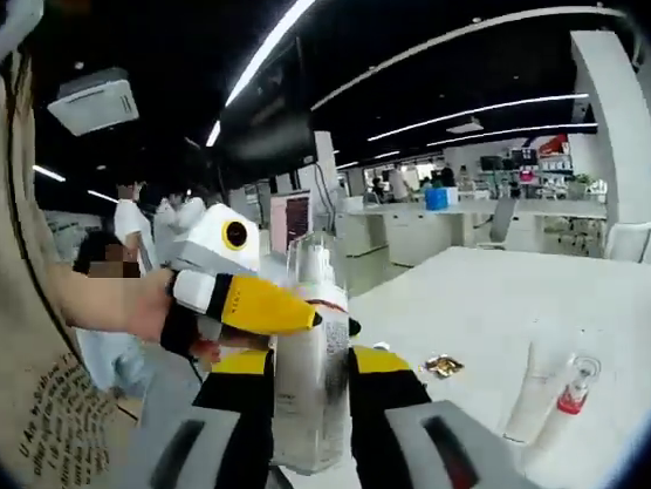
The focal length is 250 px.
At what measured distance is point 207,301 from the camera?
4.89 inches

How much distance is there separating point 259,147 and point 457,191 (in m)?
3.031

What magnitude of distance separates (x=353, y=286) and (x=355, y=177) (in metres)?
3.311

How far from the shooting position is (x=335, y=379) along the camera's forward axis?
98 millimetres

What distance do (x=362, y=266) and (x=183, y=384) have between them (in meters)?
3.343

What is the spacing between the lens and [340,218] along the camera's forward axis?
402.1 cm

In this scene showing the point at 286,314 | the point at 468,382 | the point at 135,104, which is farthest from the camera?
the point at 135,104

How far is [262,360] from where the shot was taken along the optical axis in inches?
3.55

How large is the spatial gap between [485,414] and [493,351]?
0.174 m

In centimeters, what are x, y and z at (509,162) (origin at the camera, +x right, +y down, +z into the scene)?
(387.0, -166.7, 385.8)

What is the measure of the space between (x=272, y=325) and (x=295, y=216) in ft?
2.284

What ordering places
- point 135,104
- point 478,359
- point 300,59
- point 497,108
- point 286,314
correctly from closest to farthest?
point 286,314, point 478,359, point 300,59, point 135,104, point 497,108

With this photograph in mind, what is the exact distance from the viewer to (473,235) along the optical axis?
2.833 metres

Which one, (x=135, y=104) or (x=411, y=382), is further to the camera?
(x=135, y=104)

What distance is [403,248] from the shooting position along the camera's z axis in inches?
123.31

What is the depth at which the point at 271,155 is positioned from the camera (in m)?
0.651

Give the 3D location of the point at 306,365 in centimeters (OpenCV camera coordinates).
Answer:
(-0.8, 5.2, 9.6)

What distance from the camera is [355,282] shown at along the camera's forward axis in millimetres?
2992

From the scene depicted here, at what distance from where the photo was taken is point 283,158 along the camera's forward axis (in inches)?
24.15

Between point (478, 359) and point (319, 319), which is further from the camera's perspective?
point (478, 359)

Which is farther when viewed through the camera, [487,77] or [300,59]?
[487,77]

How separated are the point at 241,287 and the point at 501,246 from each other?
2085 mm

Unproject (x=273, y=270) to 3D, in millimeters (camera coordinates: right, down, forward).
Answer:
(-173, 86, 806)
